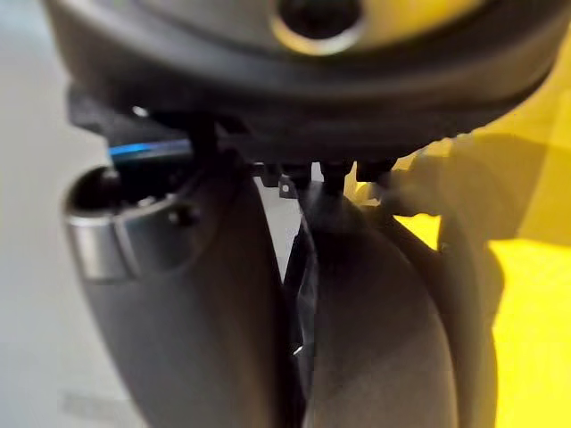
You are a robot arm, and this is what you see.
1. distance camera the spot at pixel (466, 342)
0.081 m
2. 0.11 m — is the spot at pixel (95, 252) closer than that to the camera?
Yes
